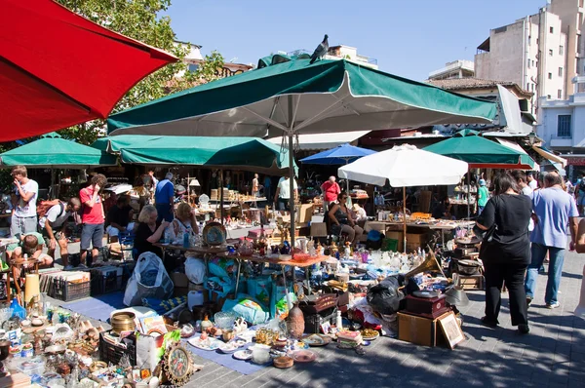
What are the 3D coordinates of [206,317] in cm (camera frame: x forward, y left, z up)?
(520, 101, -144)

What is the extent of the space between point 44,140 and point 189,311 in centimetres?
651

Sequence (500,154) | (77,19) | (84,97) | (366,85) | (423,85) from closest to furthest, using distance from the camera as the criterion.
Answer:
(77,19), (84,97), (366,85), (423,85), (500,154)

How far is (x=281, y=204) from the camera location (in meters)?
15.5

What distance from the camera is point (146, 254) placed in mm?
6090

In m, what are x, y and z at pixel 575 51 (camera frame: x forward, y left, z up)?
(61.62, -39.29, 19.81)

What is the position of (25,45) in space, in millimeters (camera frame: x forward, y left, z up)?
(1942, 1166, 650)

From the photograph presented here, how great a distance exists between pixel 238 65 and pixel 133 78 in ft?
101

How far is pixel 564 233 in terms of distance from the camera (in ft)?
19.0

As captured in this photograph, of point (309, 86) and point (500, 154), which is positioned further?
point (500, 154)

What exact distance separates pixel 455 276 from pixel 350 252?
2357 millimetres

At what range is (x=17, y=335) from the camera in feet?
15.0

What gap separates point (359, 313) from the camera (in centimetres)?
527

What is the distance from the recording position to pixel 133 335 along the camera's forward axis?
4.12m

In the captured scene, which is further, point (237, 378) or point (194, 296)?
point (194, 296)

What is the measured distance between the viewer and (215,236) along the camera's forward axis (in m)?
5.93

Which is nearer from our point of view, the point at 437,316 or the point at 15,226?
the point at 437,316

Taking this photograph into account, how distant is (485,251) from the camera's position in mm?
5027

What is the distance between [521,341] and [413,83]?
303cm

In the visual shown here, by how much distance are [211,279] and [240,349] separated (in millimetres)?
1320

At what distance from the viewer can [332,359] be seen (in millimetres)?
4406

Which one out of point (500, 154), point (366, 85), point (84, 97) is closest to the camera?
point (84, 97)

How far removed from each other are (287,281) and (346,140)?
11.9 m
